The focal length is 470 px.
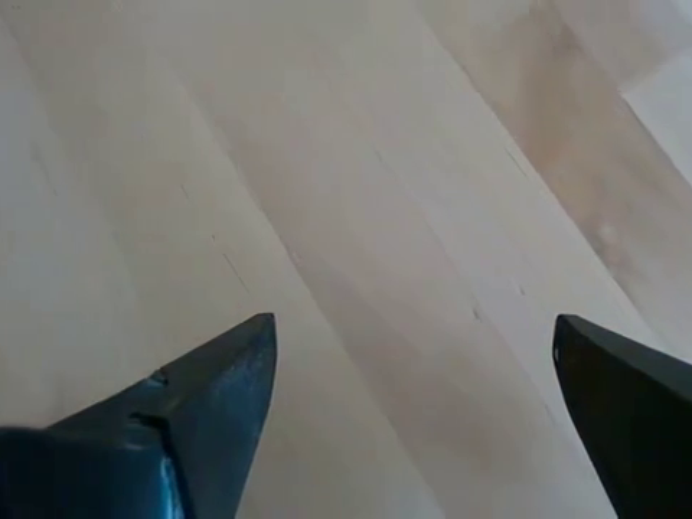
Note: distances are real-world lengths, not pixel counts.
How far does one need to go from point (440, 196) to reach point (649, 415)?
0.11 m

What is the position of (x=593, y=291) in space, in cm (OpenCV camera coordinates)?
(8.8, 1.2, 16.0)

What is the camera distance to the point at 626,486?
0.266 ft

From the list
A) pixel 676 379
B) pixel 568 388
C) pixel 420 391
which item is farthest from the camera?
pixel 420 391

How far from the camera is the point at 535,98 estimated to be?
6.93 inches

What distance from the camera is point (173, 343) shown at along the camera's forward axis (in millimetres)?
159

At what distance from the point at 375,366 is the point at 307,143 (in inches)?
3.32

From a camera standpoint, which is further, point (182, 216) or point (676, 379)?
point (182, 216)

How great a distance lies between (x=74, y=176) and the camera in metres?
0.17

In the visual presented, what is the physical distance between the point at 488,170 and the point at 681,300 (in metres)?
0.08

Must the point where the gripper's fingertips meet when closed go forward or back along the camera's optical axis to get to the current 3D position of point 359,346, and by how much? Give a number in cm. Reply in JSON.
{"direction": "forward", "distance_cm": 4.9}

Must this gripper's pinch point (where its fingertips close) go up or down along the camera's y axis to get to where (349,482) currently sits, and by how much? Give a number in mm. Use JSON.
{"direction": "down", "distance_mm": 53}

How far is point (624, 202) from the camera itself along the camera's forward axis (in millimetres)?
166

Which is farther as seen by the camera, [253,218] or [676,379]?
[253,218]

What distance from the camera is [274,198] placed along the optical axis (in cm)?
17.0

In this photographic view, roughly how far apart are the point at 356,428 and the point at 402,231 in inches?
2.71

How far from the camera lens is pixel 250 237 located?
0.547ft

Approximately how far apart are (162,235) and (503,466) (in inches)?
5.50

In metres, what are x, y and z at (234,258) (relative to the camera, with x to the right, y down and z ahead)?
(-0.039, 0.000, 0.165)

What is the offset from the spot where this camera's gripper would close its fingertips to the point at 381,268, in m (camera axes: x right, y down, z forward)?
(-0.005, -0.015, 0.055)

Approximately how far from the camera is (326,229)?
0.17m

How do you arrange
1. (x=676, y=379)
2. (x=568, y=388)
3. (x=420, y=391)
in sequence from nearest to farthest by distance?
(x=676, y=379) → (x=568, y=388) → (x=420, y=391)

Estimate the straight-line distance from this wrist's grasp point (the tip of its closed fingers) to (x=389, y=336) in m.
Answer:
0.05

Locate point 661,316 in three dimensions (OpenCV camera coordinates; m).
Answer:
(0.112, 0.020, 0.157)

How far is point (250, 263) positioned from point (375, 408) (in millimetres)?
65

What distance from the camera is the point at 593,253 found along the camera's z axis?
16.3 cm
